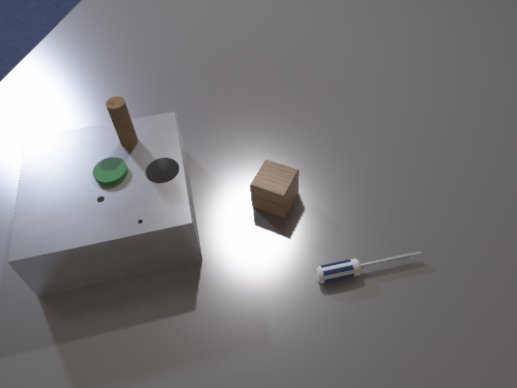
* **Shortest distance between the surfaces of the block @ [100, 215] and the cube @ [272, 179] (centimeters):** 6.9
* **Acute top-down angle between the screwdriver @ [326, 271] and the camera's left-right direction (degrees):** 11
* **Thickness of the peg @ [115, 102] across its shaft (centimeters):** 2.0
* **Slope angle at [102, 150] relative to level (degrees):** 0
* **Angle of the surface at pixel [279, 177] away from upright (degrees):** 90
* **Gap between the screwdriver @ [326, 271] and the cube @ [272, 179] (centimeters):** 8.0
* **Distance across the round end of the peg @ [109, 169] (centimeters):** 3.6
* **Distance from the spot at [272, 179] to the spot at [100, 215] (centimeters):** 19.0
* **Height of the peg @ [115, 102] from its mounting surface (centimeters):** 6.1
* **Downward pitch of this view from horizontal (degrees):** 53
